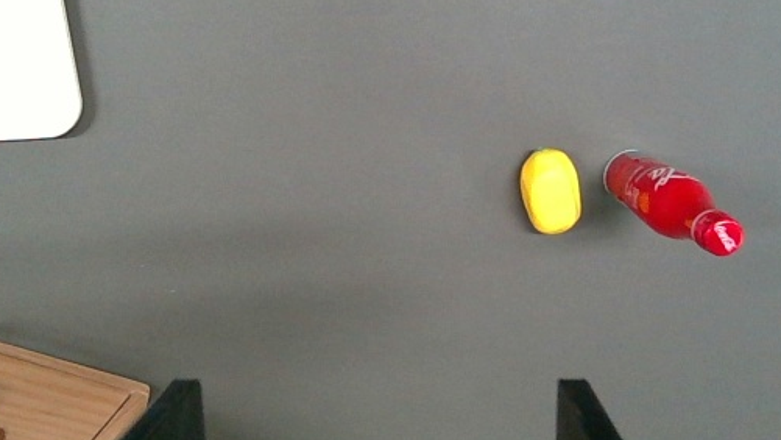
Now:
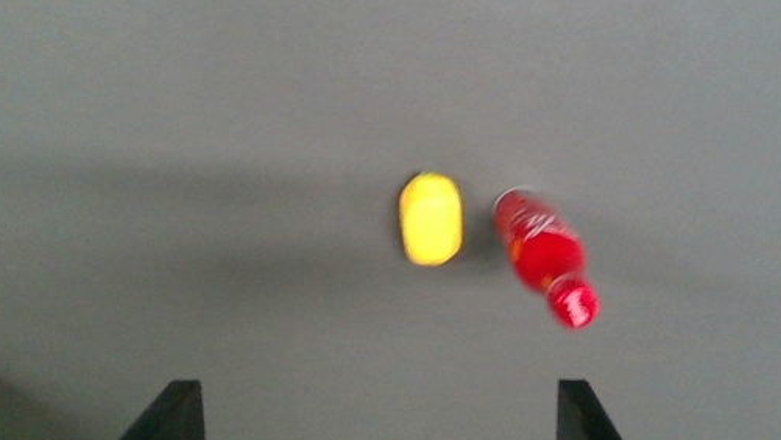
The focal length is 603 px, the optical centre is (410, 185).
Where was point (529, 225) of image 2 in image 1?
[654, 177]
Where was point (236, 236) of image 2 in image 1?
[372, 233]
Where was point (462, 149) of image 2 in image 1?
[569, 123]
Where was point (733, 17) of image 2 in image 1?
out of view
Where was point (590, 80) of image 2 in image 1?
[678, 42]
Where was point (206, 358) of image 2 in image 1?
[356, 351]
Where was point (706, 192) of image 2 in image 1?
out of view
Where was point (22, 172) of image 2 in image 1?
[177, 202]
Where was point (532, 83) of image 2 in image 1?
[626, 53]
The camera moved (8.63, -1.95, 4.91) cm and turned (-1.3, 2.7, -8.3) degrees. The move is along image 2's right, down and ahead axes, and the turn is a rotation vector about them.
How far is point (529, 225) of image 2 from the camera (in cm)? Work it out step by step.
Same point in image 1: (654, 177)
Lens distortion: small
With the camera's turn undone = (654, 177) rotated by (1.3, -2.7, 8.3) degrees = (621, 196)
Shift in x = 621 - 529 = 92 px
Pixels from centre = 621 - 410 = 211 px
Depth = (focal length * move right - pixels from centre * move ahead) / shift = (603 * 8.63 - 211 * 4.91) / 92 = (5203.89 - 1036.01) / 92 = 4167.88 / 92 = 45.3 cm
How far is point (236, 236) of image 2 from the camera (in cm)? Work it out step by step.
Same point in image 1: (372, 233)
Lens distortion: small
With the camera's turn undone = (372, 233) rotated by (1.3, -2.7, 8.3) degrees = (338, 211)
Shift in x = 338 - 236 = 102 px
Pixels from centre = 338 - 410 = -72 px
Depth = (focal length * move right - pixels from centre * move ahead) / shift = (603 * 8.63 - (-72) * 4.91) / 102 = (5203.89 - (-353.52)) / 102 = 5557.41 / 102 = 54.5 cm
